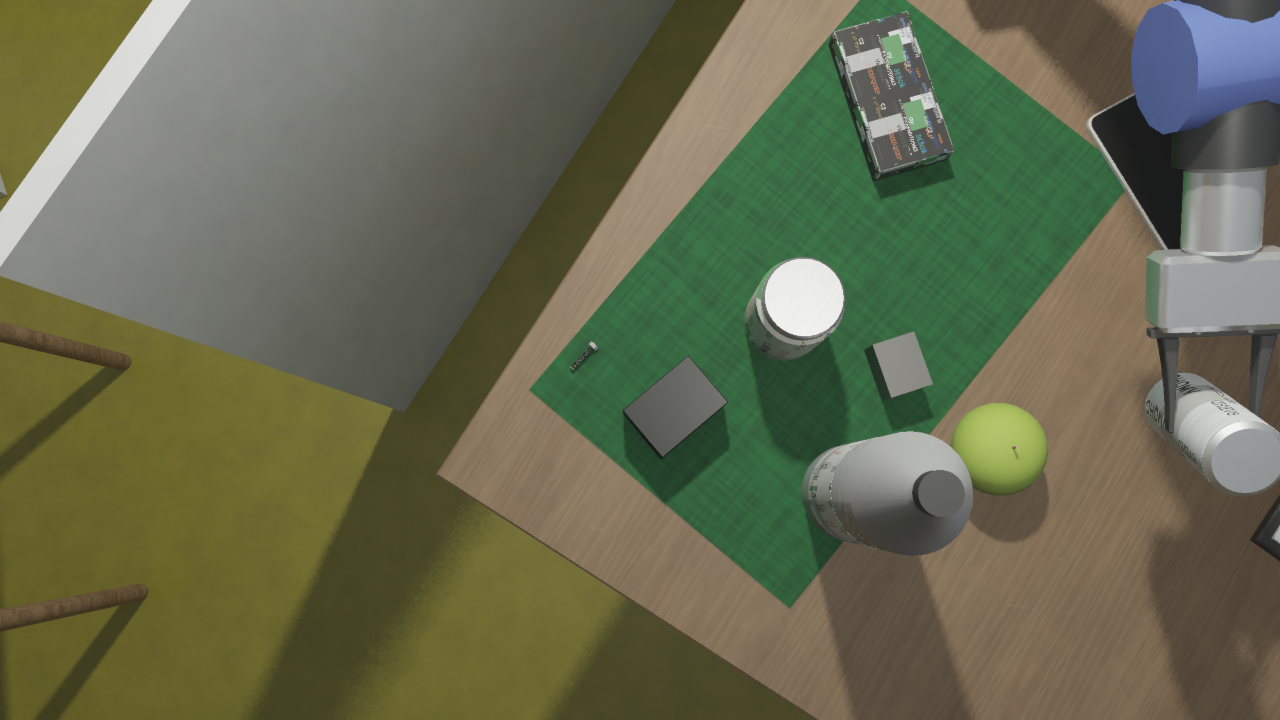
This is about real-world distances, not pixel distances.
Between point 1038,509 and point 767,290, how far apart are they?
0.345 m

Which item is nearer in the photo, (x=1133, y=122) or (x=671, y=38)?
(x=1133, y=122)

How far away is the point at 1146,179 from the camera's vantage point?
3.417ft

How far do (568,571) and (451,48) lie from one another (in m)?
0.950

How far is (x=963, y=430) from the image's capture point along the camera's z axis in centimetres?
96.8

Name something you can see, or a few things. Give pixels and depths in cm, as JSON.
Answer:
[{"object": "bottle", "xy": [890, 493], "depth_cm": 74.4}, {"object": "can", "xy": [1218, 436], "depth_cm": 72.7}]

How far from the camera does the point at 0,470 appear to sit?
5.941 feet

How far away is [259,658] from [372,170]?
3.311 feet

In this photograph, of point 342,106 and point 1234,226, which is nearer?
point 1234,226

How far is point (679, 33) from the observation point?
1901 millimetres

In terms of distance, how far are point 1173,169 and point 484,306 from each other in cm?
111.3

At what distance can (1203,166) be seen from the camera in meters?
0.727

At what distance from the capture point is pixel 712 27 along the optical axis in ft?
6.243

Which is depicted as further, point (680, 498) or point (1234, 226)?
point (680, 498)

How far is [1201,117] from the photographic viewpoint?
2.334ft

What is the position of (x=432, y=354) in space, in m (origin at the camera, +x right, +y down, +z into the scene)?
(-0.335, -0.009, 1.772)

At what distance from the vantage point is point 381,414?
5.979 ft

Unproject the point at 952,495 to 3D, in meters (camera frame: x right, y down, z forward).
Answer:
(0.200, 0.087, 0.704)
